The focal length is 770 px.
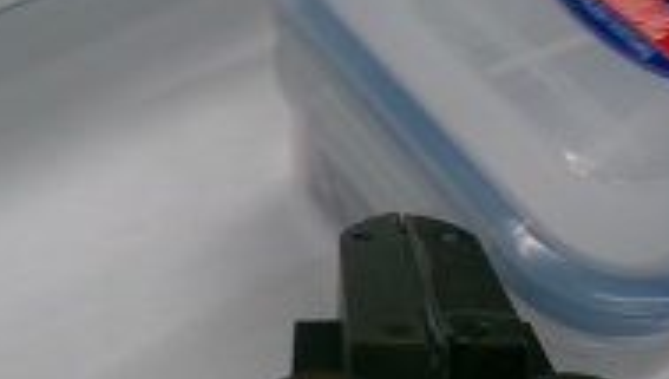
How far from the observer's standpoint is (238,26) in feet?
0.674

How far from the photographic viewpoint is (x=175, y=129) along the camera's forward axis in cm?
17.9

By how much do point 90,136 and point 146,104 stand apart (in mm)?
16

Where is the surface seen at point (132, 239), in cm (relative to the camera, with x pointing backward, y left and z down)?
(-15.7, 4.1, 1.0)

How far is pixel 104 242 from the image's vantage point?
15.5 centimetres

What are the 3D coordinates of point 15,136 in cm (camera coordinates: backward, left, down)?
(-17.3, 7.2, -1.2)

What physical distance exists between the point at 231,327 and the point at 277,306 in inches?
0.40

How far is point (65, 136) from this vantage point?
0.174 metres

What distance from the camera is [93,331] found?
14.1 centimetres

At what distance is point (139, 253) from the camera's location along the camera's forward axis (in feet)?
0.506

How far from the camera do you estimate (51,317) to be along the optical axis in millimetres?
143

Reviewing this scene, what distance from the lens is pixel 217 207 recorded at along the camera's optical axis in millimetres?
164

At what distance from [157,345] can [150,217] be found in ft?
0.102

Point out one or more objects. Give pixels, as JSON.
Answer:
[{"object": "container", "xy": [656, 72]}]
